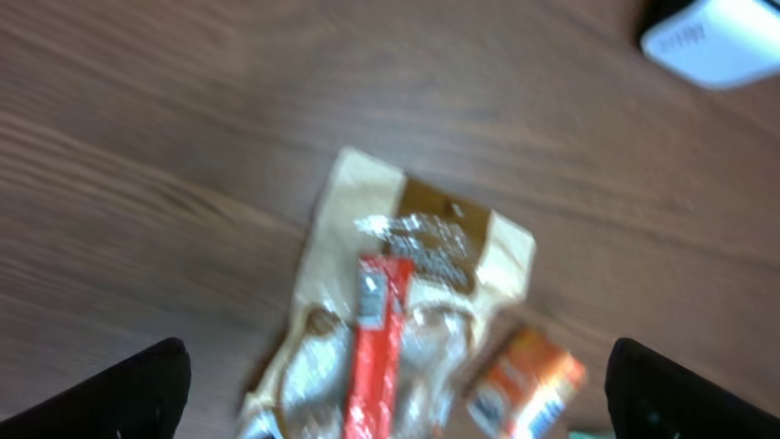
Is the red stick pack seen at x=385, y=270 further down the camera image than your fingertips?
No.
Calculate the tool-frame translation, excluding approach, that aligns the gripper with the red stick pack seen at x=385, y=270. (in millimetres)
The sideways and vertical offset from the gripper's axis to the red stick pack seen at x=385, y=270 is 3 millimetres to the left and 59 millimetres down.
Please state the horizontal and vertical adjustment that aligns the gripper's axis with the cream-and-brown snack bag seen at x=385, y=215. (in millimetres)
To line the gripper up with the cream-and-brown snack bag seen at x=385, y=215 in its own frame, it should move 3 millimetres to the left and 35 millimetres down.
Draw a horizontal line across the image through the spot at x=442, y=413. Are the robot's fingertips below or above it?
In the image, the robot's fingertips are above the spot at x=442, y=413.
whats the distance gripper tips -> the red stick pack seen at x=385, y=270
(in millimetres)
The Euclidean distance from the gripper fingertips to the red stick pack seen at x=385, y=270 is 143 millimetres.
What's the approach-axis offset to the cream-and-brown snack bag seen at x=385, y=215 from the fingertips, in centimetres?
Along where the gripper points, the separation between its tips and the cream-and-brown snack bag seen at x=385, y=215 is 15.5 centimetres.
